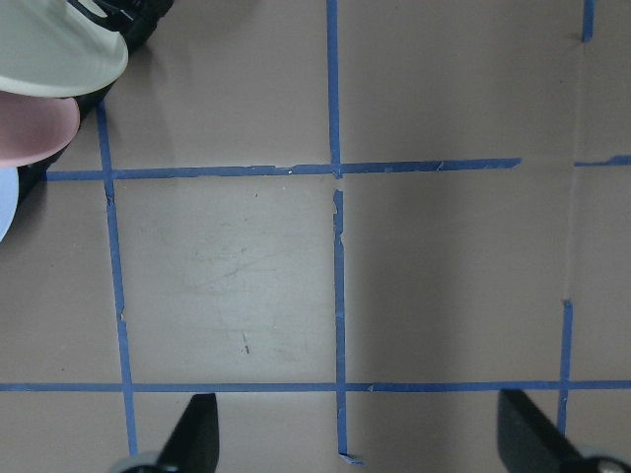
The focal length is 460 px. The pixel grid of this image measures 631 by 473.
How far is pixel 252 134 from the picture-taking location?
1.533 ft

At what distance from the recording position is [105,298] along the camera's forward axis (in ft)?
1.651

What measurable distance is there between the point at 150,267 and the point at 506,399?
431 millimetres

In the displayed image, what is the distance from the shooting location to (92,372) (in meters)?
0.518

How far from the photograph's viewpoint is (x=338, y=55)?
17.74 inches

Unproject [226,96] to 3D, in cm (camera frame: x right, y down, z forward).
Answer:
(-9.5, -14.2, 46.2)

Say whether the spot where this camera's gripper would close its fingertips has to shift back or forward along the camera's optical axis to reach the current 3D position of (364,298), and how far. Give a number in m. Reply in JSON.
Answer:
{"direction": "forward", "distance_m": 0.330}

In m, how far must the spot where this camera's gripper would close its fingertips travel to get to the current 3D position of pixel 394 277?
0.332

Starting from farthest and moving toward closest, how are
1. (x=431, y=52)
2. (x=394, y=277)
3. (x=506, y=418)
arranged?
(x=394, y=277)
(x=431, y=52)
(x=506, y=418)

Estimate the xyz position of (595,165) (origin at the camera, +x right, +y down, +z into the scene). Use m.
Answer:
(0.274, -0.070, 0.453)

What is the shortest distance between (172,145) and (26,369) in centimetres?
31.2

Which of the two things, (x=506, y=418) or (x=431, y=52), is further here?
(x=431, y=52)

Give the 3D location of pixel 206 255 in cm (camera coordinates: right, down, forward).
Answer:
(-12.2, 2.2, 49.0)

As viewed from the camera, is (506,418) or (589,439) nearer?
(506,418)

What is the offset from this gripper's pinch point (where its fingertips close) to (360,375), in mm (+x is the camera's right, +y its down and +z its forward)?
(33, 97, 344)

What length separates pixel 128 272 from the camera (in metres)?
0.497

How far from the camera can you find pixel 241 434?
52.2cm

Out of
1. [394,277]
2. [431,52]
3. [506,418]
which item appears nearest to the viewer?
[506,418]

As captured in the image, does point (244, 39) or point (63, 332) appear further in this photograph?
point (63, 332)

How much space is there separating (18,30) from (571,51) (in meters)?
0.493

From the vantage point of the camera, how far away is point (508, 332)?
48.9 cm

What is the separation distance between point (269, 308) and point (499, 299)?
0.806 feet

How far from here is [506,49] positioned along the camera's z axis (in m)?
0.442

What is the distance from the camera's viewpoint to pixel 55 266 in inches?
19.68

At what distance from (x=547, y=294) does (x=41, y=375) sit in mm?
569

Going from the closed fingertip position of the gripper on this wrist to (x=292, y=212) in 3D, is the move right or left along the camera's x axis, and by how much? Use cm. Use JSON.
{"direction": "left", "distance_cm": 4.1}

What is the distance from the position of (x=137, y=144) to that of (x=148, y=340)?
0.215m
